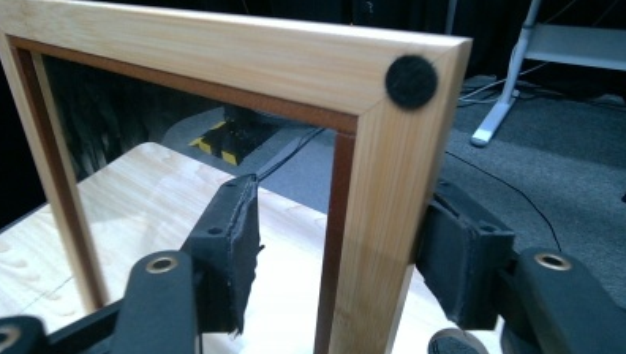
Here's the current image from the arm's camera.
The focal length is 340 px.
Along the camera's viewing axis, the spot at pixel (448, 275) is 7.8 centimeters out.
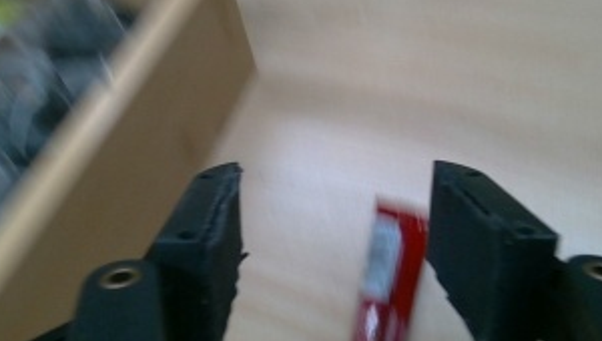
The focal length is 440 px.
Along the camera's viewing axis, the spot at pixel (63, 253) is 14.5 centimeters out.
